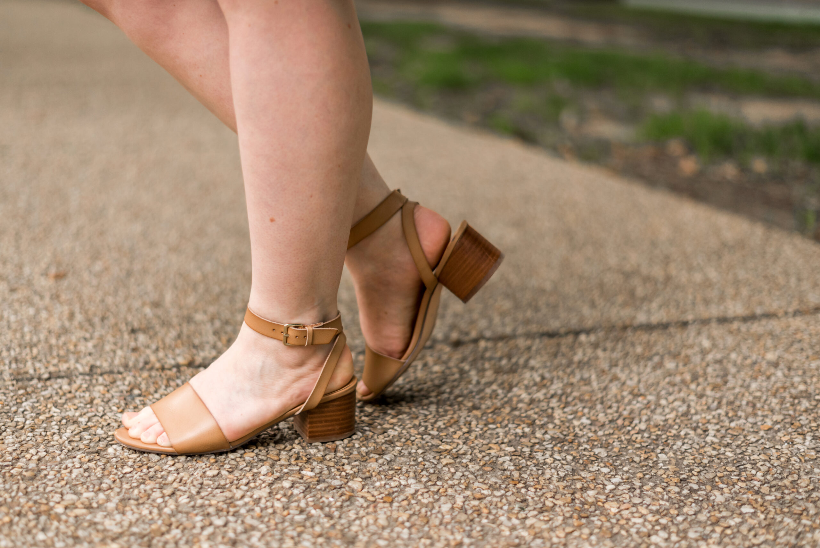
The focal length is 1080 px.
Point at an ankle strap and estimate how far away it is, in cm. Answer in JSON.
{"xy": [296, 330], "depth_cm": 102.9}
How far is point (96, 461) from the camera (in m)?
1.042
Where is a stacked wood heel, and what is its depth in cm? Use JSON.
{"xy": [468, 262], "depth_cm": 114.3}
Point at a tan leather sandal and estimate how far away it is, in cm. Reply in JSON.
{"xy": [306, 418], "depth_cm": 108.2}
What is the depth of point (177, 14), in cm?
102.8
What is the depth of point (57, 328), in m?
1.321
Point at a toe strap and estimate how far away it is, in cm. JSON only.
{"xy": [189, 422], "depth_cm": 104.7}
